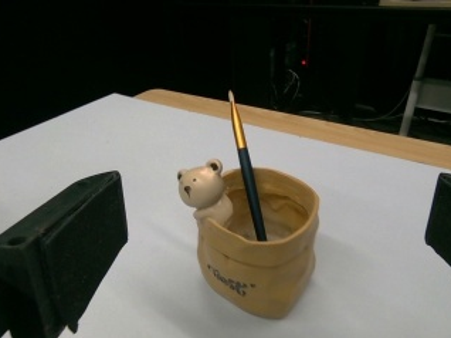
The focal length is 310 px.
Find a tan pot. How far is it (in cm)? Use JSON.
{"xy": [257, 273], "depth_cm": 17.9}
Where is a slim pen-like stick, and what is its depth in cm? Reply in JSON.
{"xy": [261, 233], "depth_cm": 21.1}
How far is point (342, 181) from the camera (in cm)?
33.1
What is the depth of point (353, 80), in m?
1.549
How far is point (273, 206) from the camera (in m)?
0.234
